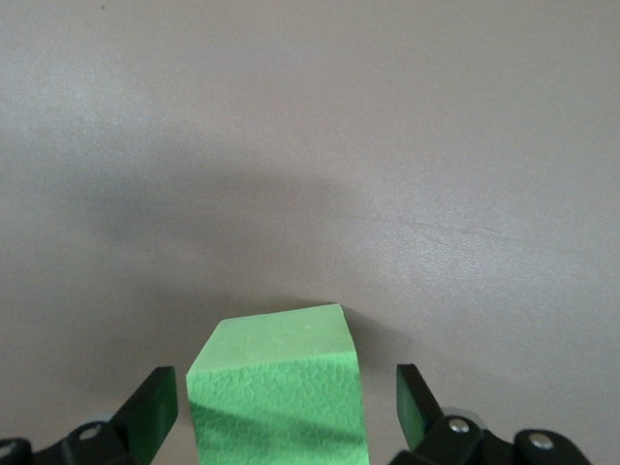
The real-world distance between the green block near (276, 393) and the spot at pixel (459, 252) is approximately 4 inches.
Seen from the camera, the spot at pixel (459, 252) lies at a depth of 7 inches.
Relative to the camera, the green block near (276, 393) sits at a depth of 5 inches.
